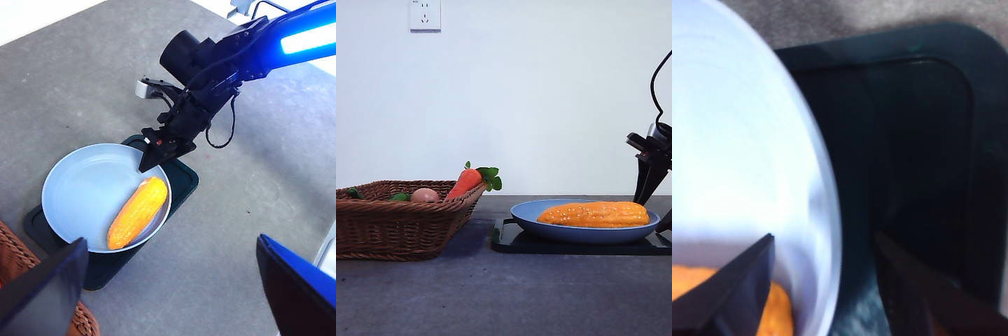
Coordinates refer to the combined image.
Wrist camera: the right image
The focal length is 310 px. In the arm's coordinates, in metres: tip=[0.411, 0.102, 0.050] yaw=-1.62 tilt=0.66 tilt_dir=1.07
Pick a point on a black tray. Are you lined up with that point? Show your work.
Black tray: at (929, 140)
Where the gripper would land if it went straight down: (832, 239)
Error right in the picture: about 0.035 m
Error up in the picture: about 0.041 m
Picture right, in the arm's axes = (cos(yaw), sin(yaw)) = (cos(-1.62), sin(-1.62)) = (-0.049, -0.999)
Picture up, in the arm's axes = (-sin(yaw), cos(yaw)) = (0.999, -0.049)
Move = error right * picture right + error up * picture up = 0.035 * (-0.049, -0.999) + 0.041 * (0.999, -0.049) = (0.039, -0.037) m
Target = tip + move = (0.411, 0.102) + (0.039, -0.037) = (0.450, 0.065) m
Distance to move = sqrt(0.039^2 + (-0.037)^2) = 0.054 m
Lined up (within 0.02 m)? 0.054 >= 0.02, so no
